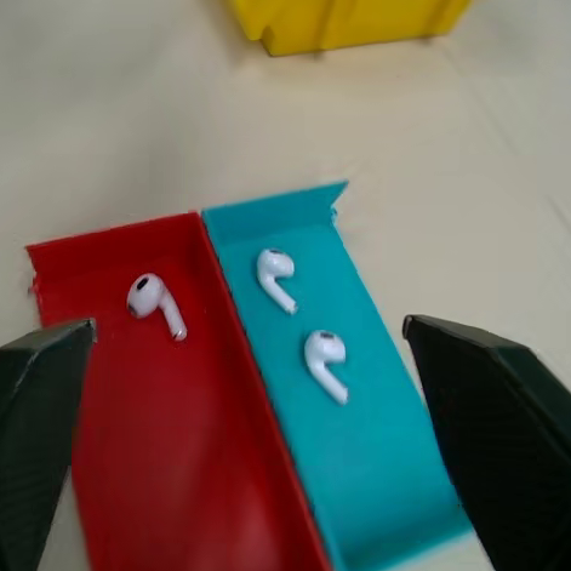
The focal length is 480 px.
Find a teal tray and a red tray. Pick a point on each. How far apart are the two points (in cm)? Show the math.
Teal tray: at (360, 414), depth ≈ 22.1 cm
Red tray: at (167, 424), depth ≈ 20.5 cm
Difference across the image ≈ 8.6 cm
Depth difference = 22.1 − 20.5 = 1.6 cm
Straight-line distance = √(difference across the image² + depth difference²) = √(8.6² + 1.6²) = 8.7 cm
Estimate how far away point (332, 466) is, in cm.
20.7
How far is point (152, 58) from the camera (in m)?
0.305
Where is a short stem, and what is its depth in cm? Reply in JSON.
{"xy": [171, 317], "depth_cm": 22.0}
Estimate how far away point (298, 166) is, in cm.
28.3
